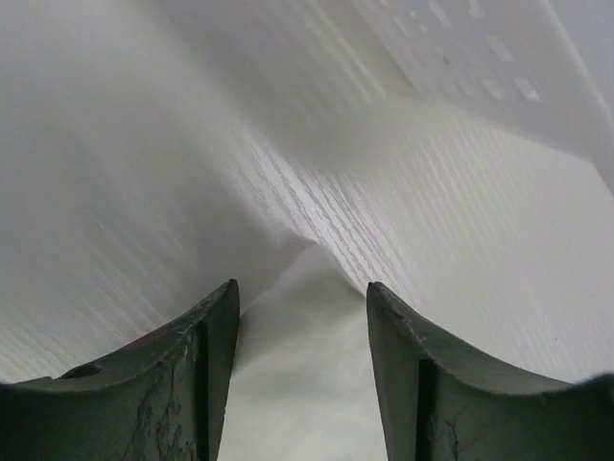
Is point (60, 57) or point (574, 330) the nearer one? point (60, 57)
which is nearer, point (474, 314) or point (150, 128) point (150, 128)
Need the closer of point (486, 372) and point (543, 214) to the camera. point (486, 372)
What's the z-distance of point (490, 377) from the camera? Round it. approximately 7 cm
